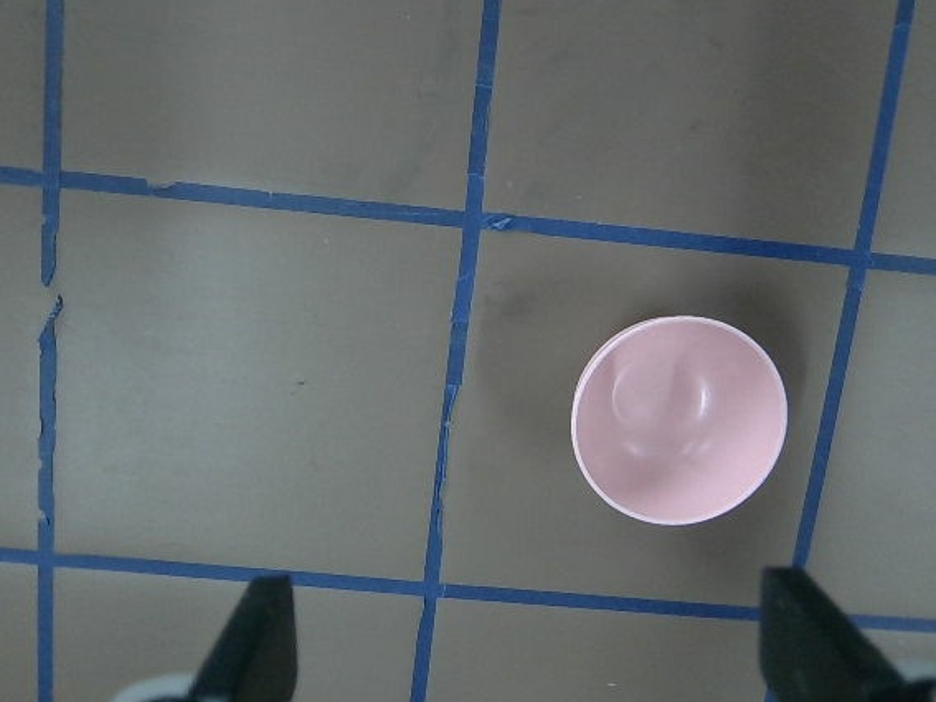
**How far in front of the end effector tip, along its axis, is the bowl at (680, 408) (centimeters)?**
31.3 cm from the fingertips.

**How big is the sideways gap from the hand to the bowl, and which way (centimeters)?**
From here, 11.8 cm right.

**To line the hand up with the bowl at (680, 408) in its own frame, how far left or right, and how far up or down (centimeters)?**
Shift 11.8 cm right and 3.4 cm down.

